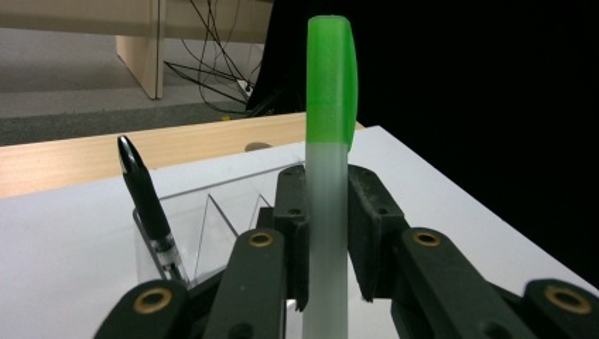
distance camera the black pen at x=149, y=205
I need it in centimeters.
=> 15 centimeters from the camera.
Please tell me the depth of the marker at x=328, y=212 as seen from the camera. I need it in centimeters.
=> I'd estimate 9 centimeters.
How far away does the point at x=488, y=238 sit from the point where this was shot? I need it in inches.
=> 16 inches from the camera.
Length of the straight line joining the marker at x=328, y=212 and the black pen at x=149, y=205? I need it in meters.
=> That's roughly 0.10 meters.
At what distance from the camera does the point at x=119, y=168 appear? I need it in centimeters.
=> Close to 33 centimeters.
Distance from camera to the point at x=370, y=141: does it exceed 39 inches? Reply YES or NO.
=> NO.
